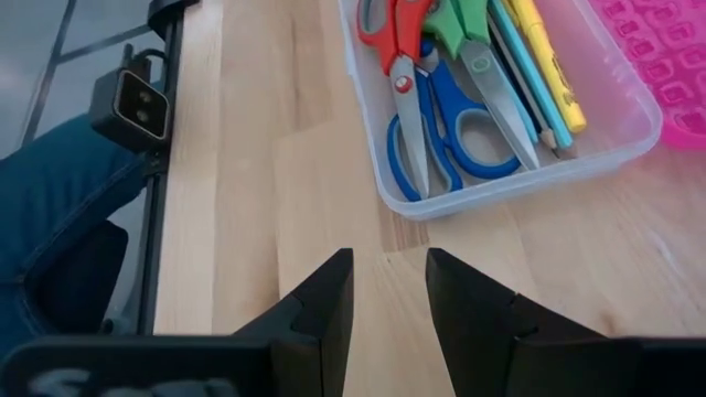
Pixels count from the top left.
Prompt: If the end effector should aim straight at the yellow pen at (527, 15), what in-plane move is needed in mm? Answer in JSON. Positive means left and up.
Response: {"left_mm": -96, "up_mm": 86}

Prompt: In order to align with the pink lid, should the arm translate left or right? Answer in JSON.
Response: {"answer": "right"}

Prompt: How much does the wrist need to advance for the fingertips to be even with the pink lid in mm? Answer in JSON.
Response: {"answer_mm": 132}

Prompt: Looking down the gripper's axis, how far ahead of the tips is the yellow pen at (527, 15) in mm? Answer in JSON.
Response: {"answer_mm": 150}

